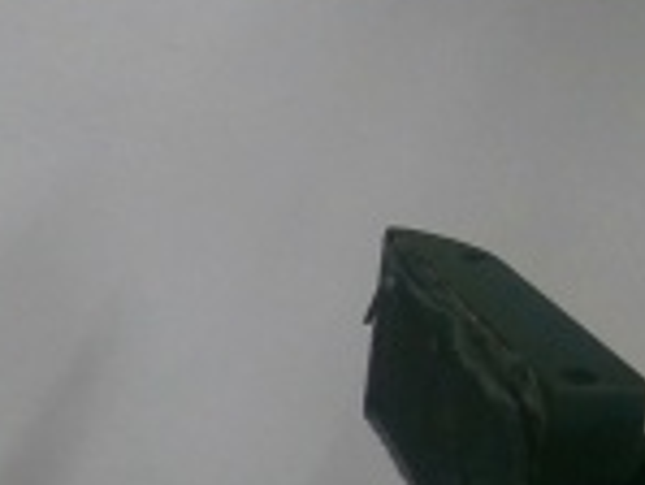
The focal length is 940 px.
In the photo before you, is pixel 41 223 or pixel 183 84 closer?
pixel 41 223

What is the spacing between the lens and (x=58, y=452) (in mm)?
154

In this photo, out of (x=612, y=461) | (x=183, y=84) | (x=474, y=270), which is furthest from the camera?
(x=183, y=84)

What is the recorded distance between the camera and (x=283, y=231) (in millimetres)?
190

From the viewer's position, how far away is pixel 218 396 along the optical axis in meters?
0.171

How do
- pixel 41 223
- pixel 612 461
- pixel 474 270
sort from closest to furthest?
pixel 612 461
pixel 474 270
pixel 41 223

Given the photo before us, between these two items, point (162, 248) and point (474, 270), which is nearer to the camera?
point (474, 270)

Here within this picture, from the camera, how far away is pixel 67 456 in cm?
15.5

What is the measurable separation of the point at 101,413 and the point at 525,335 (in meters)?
0.091

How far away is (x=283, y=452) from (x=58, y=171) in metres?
0.067

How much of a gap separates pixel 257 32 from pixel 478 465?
5.27 inches

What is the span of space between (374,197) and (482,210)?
0.082 ft

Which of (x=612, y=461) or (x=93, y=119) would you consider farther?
(x=93, y=119)

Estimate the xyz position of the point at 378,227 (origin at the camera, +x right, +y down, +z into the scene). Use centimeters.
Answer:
(1.0, -0.3, 19.9)

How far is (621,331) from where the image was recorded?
0.214 meters

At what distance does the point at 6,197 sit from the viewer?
0.551ft

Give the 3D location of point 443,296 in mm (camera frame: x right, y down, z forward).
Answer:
(12, 6, 102)

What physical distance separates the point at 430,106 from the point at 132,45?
6.7cm

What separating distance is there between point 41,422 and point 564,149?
13.3 cm

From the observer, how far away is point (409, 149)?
21.0cm

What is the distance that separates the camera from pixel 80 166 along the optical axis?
17.7cm

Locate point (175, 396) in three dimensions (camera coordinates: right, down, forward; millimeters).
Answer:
(-27, 28, 167)

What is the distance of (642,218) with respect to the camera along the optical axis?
0.751 feet
